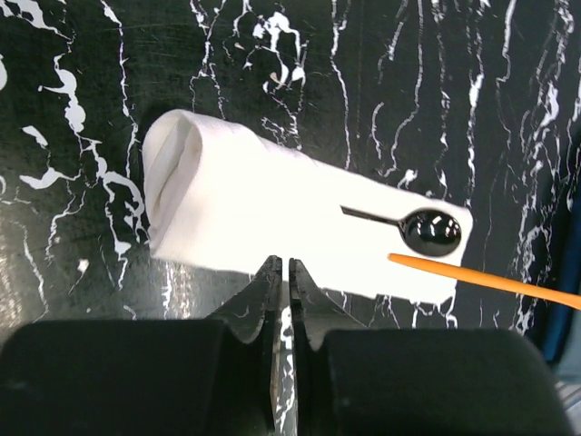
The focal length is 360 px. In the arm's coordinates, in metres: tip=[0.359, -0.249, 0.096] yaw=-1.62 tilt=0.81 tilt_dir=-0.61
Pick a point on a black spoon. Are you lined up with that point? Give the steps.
Black spoon: pixel (430, 232)
Where the gripper would land if lowered vertically: (240, 238)
Offset right in the picture ≈ 0.159 m
Offset up in the picture ≈ -0.013 m
Picture right, in the arm's axes = (cos(yaw), sin(yaw)) = (cos(-1.62), sin(-1.62)) = (-0.049, -0.999)
Picture up, in the arm's axes = (-sin(yaw), cos(yaw)) = (0.999, -0.049)
Move = offset right * picture right + offset up * picture up = 0.159 * (-0.049, -0.999) + (-0.013) * (0.999, -0.049) = (-0.021, -0.158) m
Target = tip + move = (0.359, -0.249) + (-0.021, -0.158) = (0.338, -0.407) m
Length of the move = sqrt((-0.021)^2 + (-0.158)^2) = 0.159 m
Lined up (within 0.02 m)? 0.159 >= 0.02, so no
